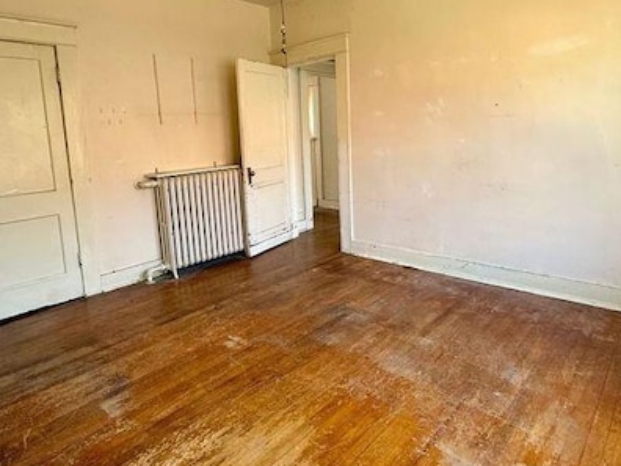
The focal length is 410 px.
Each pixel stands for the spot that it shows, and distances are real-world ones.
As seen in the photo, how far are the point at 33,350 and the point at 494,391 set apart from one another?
2.72 meters

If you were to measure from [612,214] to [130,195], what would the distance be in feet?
12.3

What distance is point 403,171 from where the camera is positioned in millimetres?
3781

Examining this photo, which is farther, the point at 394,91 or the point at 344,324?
the point at 394,91

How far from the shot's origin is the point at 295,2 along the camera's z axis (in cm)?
419

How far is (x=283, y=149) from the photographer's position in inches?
181

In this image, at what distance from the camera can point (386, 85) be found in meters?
3.69

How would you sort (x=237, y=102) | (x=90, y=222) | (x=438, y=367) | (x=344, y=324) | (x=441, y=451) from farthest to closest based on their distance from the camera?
(x=237, y=102) > (x=90, y=222) > (x=344, y=324) > (x=438, y=367) > (x=441, y=451)

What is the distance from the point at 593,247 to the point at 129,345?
319 cm

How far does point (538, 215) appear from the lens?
3.13 metres

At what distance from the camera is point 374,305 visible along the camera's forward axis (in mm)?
3162

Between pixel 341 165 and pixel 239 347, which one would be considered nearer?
pixel 239 347

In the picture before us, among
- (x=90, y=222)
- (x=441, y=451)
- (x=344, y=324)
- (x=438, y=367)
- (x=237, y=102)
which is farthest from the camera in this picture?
(x=237, y=102)

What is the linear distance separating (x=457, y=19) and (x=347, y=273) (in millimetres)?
2323

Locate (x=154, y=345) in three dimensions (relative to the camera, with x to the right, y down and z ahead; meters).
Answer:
(-0.99, 0.69, 2.70)

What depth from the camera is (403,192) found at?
3.83 meters

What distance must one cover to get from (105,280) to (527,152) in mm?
3585

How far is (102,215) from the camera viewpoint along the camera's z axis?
139 inches

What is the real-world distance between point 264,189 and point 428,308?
2169 mm

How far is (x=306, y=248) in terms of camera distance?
15.2ft

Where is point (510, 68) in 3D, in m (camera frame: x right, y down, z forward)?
(1.49, -1.24, 2.99)

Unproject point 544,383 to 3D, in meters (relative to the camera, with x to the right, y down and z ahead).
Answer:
(1.18, 0.74, 2.22)

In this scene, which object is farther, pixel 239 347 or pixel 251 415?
pixel 239 347
